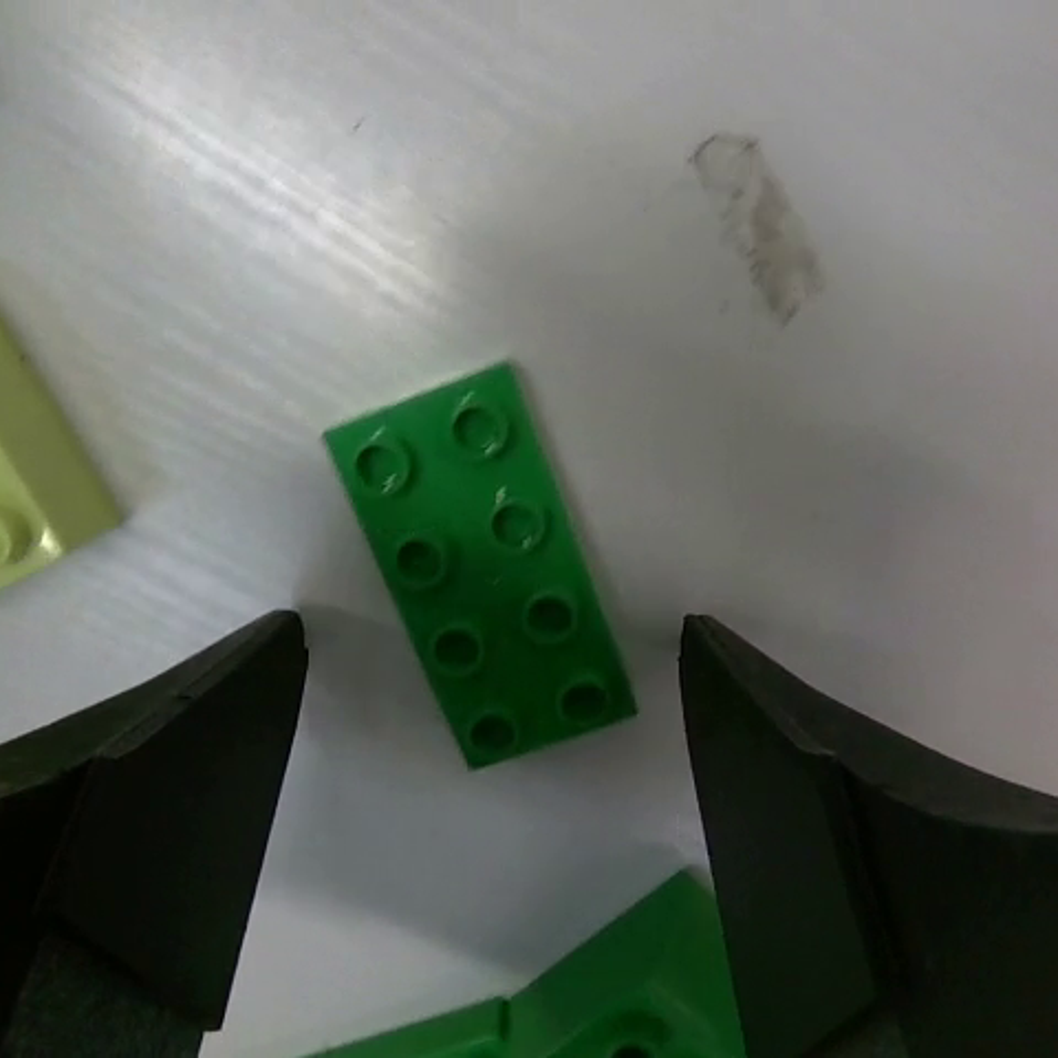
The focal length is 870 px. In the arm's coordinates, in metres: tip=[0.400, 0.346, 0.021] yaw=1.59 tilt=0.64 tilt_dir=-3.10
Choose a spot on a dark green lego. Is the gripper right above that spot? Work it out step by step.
Dark green lego: at (461, 512)
Spot straight below the gripper: (488, 633)
Offset right in the picture ≈ -0.004 m
Offset up in the picture ≈ 0.023 m
Picture right, in the arm's axes = (cos(yaw), sin(yaw)) = (cos(1.59), sin(1.59)) = (-0.019, 1.000)
Picture up, in the arm's axes = (-sin(yaw), cos(yaw)) = (-1.000, -0.019)
Move = offset right * picture right + offset up * picture up = -0.004 * (-0.019, 1.000) + 0.023 * (-1.000, -0.019) = (-0.023, -0.004) m
New position = tip + move = (0.400, 0.346) + (-0.023, -0.004) = (0.377, 0.342) m
Distance to move = sqrt((-0.023)^2 + (-0.004)^2) = 0.023 m
Lined up (within 0.02 m)? 0.023 >= 0.02, so no
